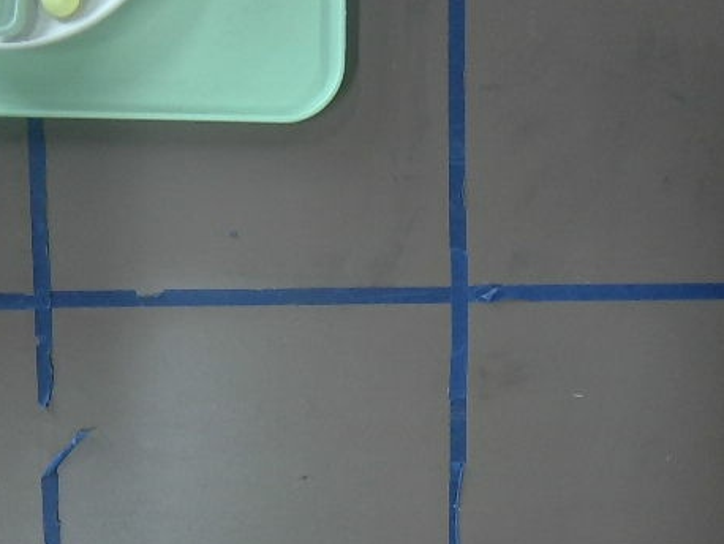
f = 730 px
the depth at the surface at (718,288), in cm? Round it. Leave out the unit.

43

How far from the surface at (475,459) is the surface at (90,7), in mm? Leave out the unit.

342

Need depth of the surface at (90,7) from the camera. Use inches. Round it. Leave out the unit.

17

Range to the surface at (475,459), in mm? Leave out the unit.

435

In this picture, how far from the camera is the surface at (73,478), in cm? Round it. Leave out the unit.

44

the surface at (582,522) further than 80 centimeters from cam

No.

